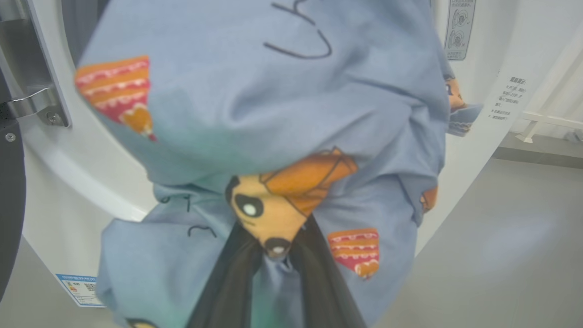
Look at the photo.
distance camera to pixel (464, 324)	0.52 m
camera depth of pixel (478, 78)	0.24 m
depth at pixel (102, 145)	0.24 m
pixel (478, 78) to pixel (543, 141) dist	1.72 m
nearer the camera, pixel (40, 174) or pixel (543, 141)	Pixel (40, 174)
